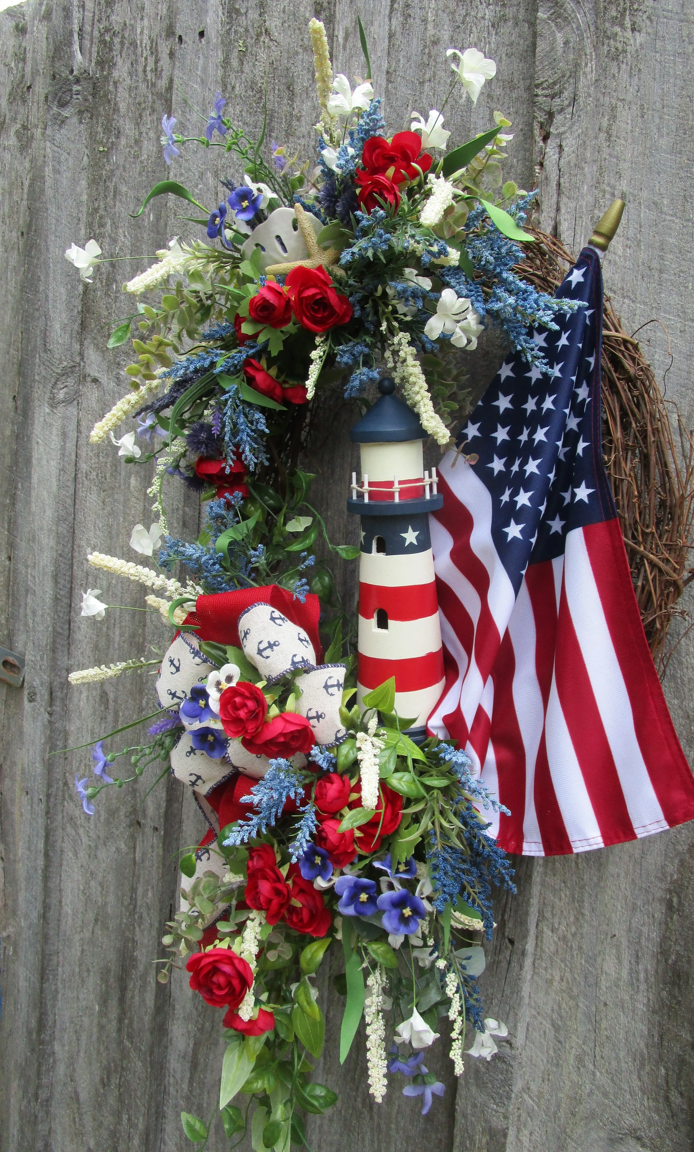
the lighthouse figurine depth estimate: 63.1 centimeters.
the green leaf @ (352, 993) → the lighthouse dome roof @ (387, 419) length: 42.3 centimeters.
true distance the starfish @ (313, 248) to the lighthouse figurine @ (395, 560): 24.2 centimeters.
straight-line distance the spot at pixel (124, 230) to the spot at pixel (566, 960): 85.1 centimeters.
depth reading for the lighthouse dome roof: 61.9 centimeters.
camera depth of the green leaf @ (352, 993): 59.8 centimeters.
